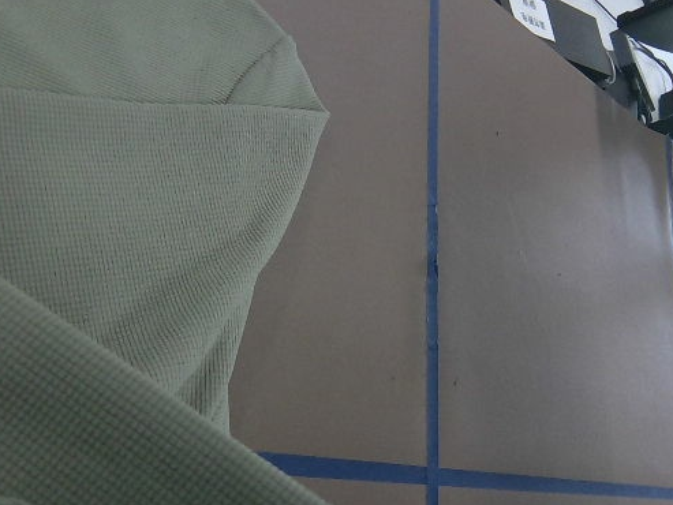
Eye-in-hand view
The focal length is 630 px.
1. How far is the surface at x=197, y=295 located from the surface at x=389, y=325?
~13.2 centimetres
2. Identify whichever of the surface at x=605, y=143 and the surface at x=329, y=186 lies farther from the camera.
the surface at x=605, y=143
3. Camera distance of the surface at x=348, y=344?
~34.8 centimetres
4. Find which of the surface at x=197, y=295 and the surface at x=389, y=325 lies farther from the camera.
the surface at x=389, y=325
